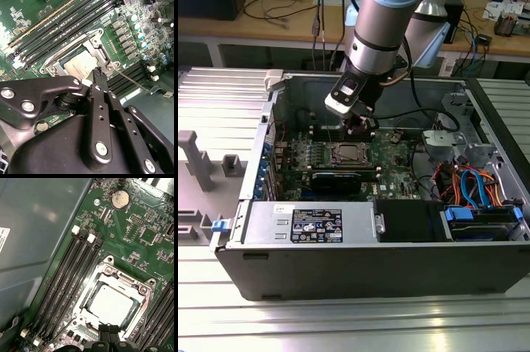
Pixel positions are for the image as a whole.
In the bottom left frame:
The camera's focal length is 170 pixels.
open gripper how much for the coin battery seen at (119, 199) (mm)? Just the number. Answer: 20
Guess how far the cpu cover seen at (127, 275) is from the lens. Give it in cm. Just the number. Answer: 20.4
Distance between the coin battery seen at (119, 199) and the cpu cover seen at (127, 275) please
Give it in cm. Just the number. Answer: 8.8
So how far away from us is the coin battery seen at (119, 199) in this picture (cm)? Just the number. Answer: 19.7
